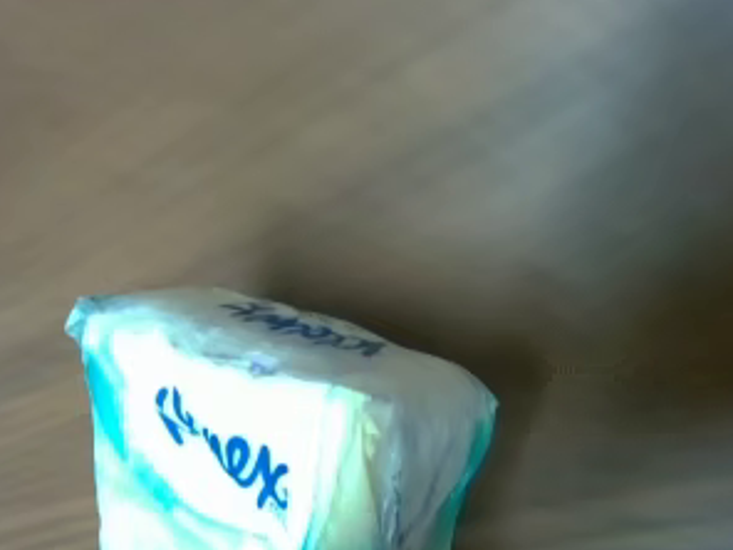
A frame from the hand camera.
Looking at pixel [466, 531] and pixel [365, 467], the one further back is pixel [466, 531].
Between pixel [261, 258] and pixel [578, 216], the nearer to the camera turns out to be pixel [578, 216].
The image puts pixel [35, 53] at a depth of 6.3 inches.
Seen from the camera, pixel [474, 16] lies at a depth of 4.5 inches.
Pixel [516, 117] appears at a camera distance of 4.5 inches.
